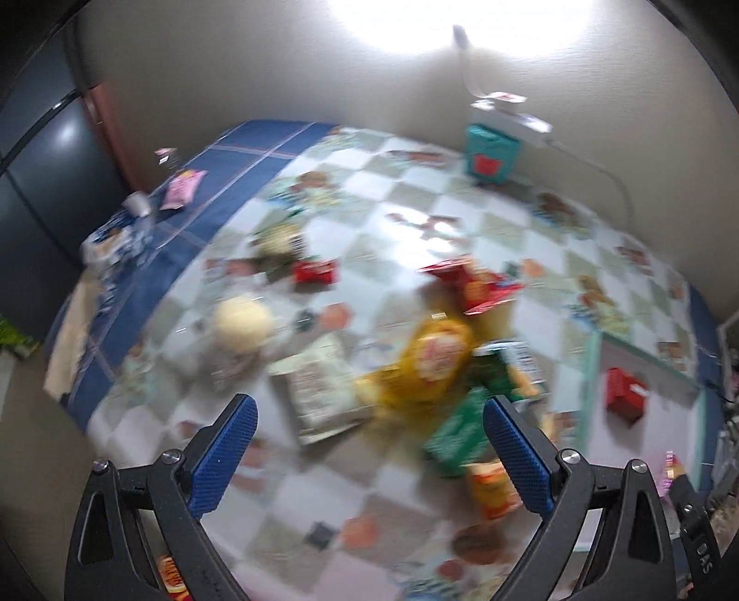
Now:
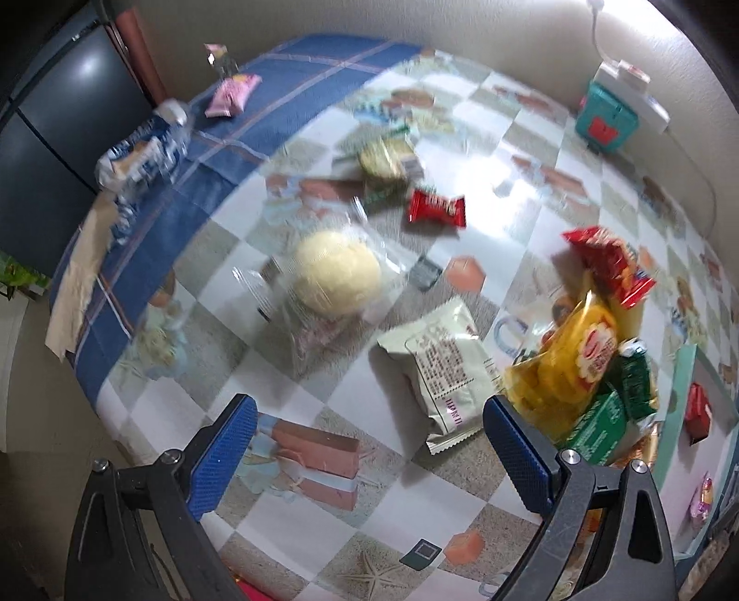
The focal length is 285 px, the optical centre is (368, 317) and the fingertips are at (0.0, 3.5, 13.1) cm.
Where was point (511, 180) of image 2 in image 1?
[382, 235]
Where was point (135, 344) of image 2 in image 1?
[117, 384]
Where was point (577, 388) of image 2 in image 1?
[426, 387]
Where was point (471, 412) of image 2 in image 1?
[333, 411]
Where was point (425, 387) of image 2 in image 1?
[296, 396]
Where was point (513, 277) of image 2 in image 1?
[373, 312]
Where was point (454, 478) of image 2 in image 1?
[338, 468]
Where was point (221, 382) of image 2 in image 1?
[176, 405]
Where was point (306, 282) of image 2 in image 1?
[219, 332]
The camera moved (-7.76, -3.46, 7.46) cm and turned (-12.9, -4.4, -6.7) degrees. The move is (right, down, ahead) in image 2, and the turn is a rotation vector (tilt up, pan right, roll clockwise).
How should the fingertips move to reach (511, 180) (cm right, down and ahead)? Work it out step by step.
In image 1: (382, 235)
Lens distortion: too large to triangulate
Estimated depth ≈ 22.3 cm
Right of the camera ≈ 13.6 cm
Down from the camera ≈ -13.1 cm
From the fingertips = (right, down, depth) - fingertips = (13.6, -13.1, 22.3) - (0.0, 3.5, 13.1) = (13.6, -16.6, 9.2) cm
Between the fingers? no
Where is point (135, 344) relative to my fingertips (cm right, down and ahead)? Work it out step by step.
In image 1: (117, 384)
Lens distortion: too large to triangulate
Estimated depth ≈ 19.1 cm
Right of the camera ≈ -20.9 cm
Down from the camera ≈ 2.4 cm
From the fingertips = (right, down, depth) - fingertips = (-20.9, 2.4, 19.1) - (0.0, 3.5, 13.1) = (-20.9, -1.1, 6.0) cm
Between the fingers? no
